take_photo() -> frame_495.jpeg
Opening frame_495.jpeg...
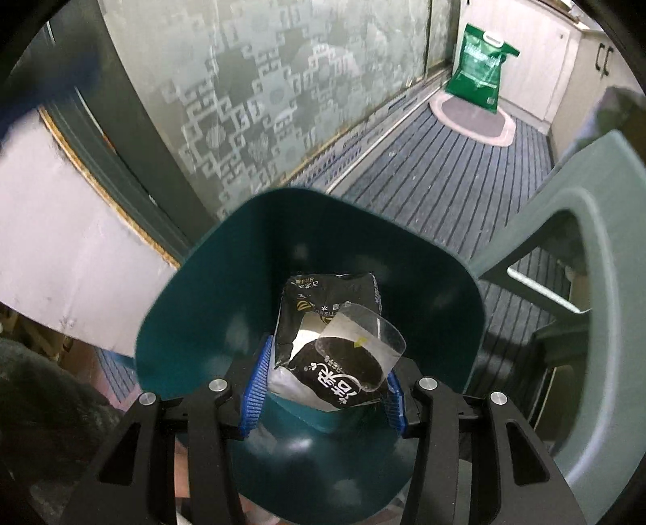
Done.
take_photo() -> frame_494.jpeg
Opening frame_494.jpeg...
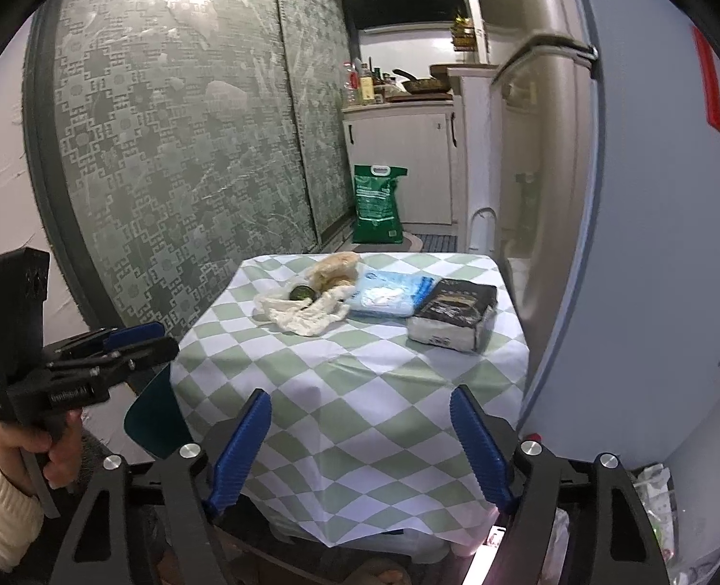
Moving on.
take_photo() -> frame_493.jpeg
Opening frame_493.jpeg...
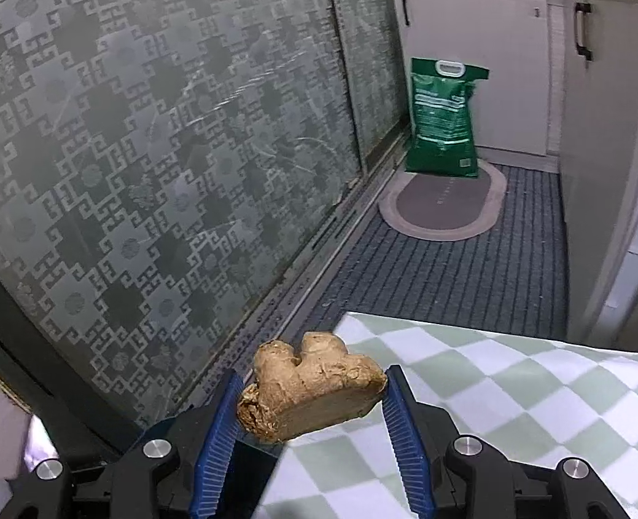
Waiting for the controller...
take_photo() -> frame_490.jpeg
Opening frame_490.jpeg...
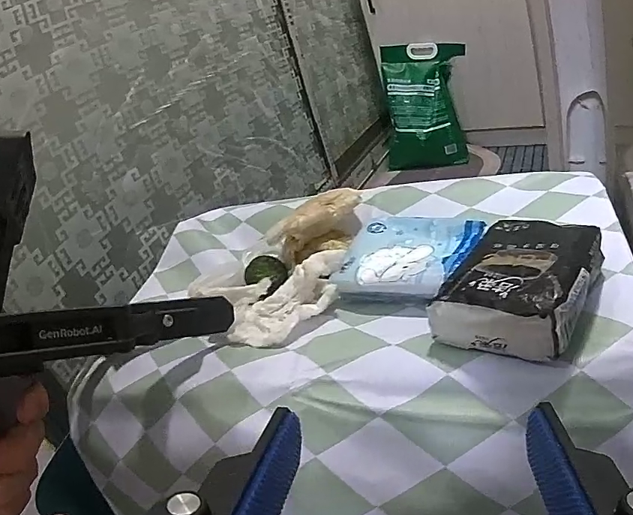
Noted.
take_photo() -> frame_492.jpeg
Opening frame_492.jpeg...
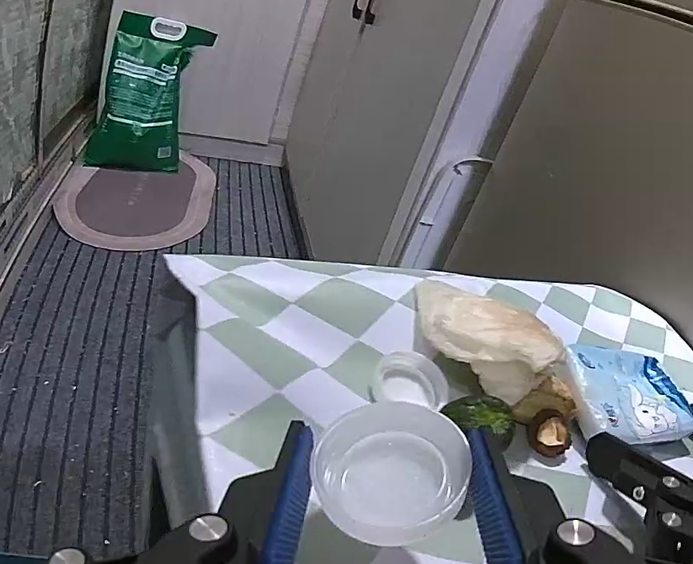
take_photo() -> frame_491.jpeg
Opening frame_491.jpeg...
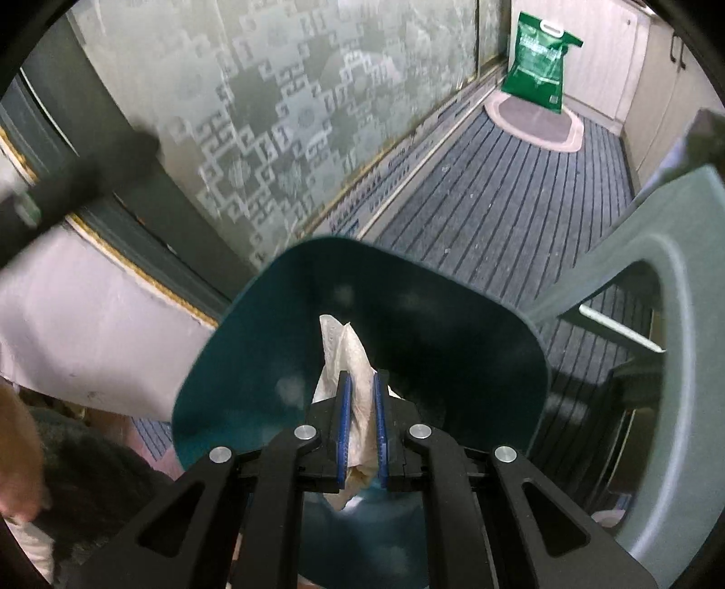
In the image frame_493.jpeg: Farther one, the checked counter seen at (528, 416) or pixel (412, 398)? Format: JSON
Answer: {"answer": "checked counter seen at (528, 416)"}
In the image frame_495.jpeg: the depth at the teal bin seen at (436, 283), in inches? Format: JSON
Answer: {"answer_in": 7.6}
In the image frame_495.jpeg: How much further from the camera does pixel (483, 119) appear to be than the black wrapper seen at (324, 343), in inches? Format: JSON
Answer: {"answer_in": 24.9}
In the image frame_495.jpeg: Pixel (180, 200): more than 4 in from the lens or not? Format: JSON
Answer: {"answer": true}
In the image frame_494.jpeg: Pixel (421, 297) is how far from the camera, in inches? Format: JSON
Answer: {"answer_in": 9.8}
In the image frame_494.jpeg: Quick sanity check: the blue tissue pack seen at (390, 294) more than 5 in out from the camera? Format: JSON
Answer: {"answer": true}
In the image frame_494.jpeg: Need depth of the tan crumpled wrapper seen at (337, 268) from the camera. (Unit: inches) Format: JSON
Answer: {"answer_in": 11.6}
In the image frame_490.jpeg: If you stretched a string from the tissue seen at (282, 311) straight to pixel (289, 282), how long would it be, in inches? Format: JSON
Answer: {"answer_in": 0.7}
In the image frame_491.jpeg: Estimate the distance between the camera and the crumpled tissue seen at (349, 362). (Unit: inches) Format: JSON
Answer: {"answer_in": 4.8}
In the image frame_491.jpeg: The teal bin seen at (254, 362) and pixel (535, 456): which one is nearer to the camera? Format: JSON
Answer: {"answer": "teal bin seen at (254, 362)"}
